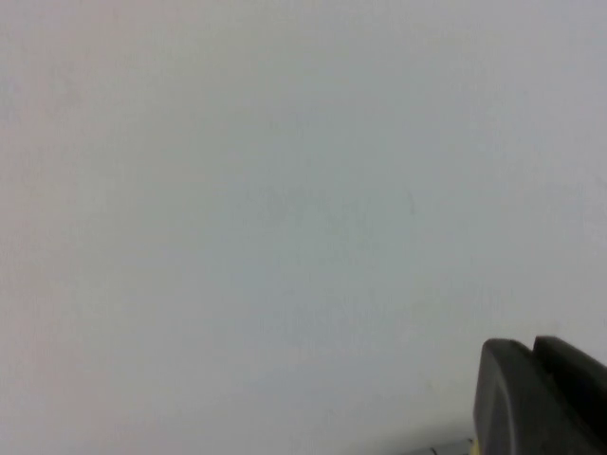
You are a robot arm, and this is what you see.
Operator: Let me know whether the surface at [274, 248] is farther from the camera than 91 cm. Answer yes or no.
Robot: no
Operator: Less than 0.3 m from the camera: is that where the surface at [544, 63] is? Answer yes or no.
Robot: no
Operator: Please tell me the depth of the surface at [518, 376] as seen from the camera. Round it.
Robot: around 10 cm
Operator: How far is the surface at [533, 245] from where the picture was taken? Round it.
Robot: around 62 cm
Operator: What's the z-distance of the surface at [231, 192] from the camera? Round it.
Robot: around 53 cm
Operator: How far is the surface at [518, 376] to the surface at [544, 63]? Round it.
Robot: around 50 cm
